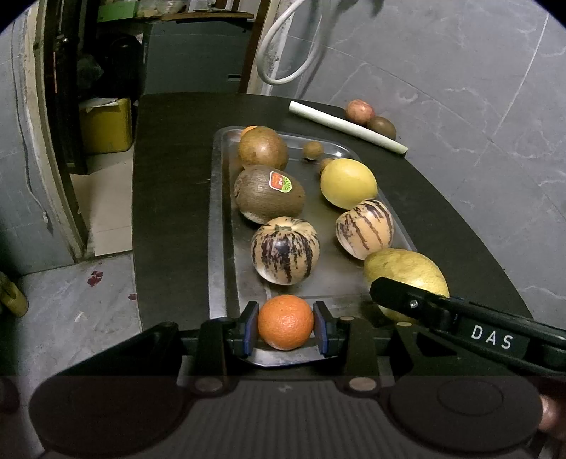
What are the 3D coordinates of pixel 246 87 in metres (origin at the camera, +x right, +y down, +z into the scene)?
(-0.129, -0.503, 0.826)

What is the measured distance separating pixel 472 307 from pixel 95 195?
1.550 meters

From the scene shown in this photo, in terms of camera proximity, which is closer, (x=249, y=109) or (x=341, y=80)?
(x=249, y=109)

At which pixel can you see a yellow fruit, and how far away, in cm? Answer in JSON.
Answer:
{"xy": [349, 183], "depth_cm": 25.8}

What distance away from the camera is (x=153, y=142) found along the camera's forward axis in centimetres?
30.2

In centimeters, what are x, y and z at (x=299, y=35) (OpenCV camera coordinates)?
(4.6, -59.6, 64.4)

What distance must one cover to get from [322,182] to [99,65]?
1607 millimetres

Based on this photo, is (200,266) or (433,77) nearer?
(200,266)

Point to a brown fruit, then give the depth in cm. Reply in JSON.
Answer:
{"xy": [263, 148], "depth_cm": 25.7}

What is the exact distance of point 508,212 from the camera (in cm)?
31.0

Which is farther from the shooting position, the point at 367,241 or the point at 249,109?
the point at 249,109

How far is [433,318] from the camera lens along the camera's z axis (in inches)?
4.51

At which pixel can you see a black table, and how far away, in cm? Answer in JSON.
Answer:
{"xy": [170, 176], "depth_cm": 26.2}

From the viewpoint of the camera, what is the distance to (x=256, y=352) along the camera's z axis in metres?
0.145

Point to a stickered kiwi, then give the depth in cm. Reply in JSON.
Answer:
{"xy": [268, 194], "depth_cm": 21.1}

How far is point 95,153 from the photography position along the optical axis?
1361 millimetres

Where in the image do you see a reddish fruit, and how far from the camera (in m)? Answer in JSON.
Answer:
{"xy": [359, 111], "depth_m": 0.509}

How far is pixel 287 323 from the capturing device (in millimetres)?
141

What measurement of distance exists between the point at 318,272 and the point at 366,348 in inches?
5.58

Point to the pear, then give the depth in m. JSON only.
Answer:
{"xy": [403, 267], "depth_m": 0.170}

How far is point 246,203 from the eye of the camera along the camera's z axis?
21.2 centimetres

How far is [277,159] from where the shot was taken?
0.261 m

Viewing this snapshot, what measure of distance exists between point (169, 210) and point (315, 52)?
656 millimetres
